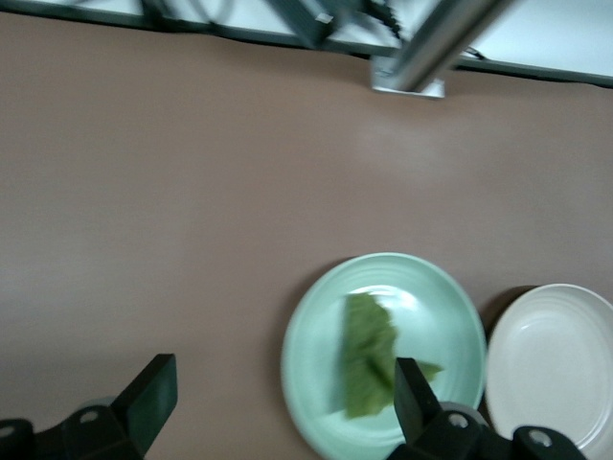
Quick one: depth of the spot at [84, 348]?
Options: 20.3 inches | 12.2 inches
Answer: 12.2 inches
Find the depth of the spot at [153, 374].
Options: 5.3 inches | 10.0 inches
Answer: 5.3 inches
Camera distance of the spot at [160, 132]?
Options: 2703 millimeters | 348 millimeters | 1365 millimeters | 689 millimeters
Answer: 348 millimeters
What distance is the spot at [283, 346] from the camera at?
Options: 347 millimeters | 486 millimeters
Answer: 347 millimeters
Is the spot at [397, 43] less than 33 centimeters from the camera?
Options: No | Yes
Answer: No
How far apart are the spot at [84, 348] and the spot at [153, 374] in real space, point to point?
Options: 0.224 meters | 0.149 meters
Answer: 0.224 meters
